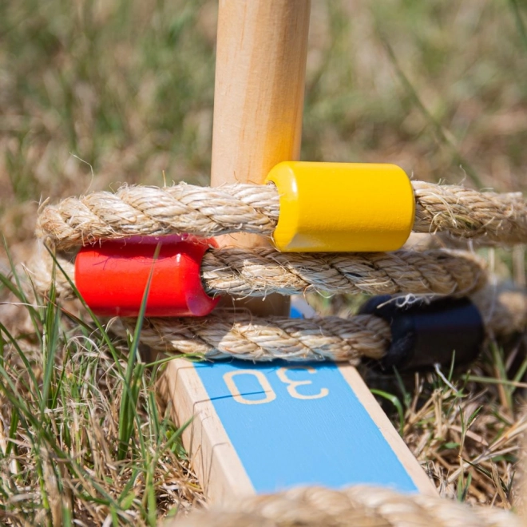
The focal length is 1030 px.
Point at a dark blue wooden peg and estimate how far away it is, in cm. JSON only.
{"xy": [428, 331], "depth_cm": 31.2}
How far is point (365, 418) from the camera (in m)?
0.283
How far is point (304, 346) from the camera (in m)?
0.302
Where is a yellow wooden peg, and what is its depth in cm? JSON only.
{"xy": [342, 206], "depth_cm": 27.9}
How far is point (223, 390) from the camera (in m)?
0.289
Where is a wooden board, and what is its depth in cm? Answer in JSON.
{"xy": [287, 429], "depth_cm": 27.6}
